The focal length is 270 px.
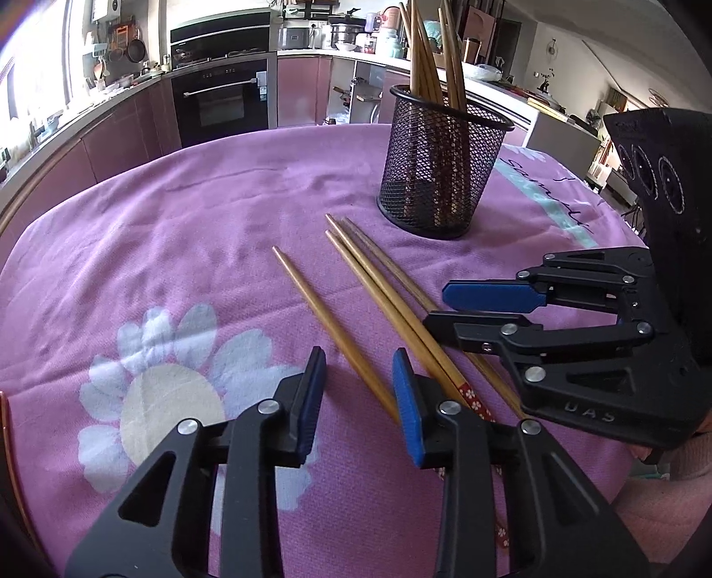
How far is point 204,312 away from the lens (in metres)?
0.13

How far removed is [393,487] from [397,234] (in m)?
0.16

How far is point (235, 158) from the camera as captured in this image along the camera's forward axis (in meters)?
0.24

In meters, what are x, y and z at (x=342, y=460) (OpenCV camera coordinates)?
(-0.006, 0.073, 0.098)

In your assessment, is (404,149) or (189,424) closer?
(189,424)

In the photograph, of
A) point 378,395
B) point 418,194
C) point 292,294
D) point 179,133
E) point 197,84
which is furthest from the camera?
point 179,133

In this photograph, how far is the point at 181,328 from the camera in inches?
4.93

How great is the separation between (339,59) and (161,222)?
1915mm

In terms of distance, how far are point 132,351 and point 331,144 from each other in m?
0.27

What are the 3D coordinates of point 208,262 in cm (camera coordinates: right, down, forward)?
(-9.5, -1.5, 15.6)

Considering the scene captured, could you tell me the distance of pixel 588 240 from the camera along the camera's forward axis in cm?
23.2

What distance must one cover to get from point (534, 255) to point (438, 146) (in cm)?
12.7

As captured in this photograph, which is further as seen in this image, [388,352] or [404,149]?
[404,149]

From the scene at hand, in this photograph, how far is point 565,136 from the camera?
0.57m

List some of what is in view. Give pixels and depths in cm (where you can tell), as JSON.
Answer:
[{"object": "darker chopstick", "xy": [383, 260], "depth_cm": 17.3}, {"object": "oven", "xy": [223, 102], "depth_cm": 156.6}, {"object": "pink sleeve", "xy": [659, 511]}, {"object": "pink tablecloth", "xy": [223, 214], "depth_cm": 18.8}, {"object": "black mesh holder", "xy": [441, 178]}]

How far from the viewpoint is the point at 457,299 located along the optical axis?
152mm

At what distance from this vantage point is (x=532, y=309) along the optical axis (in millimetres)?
123

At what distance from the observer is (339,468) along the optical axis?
9.6 cm
